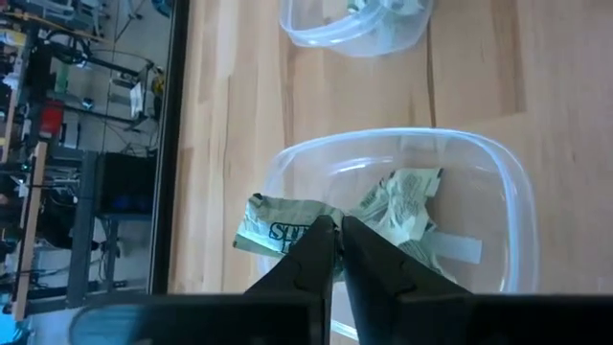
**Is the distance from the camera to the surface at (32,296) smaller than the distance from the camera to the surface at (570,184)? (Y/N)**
N.

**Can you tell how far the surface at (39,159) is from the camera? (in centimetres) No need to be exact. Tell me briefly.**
Approximately 262 cm.

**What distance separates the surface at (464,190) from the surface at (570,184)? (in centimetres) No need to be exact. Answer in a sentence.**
That's roughly 4 cm.

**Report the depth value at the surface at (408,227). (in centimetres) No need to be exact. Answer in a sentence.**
The depth is 15 cm.

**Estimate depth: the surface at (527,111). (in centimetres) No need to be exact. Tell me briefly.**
Approximately 14 cm.

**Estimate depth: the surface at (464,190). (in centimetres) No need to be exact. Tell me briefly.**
About 16 cm.

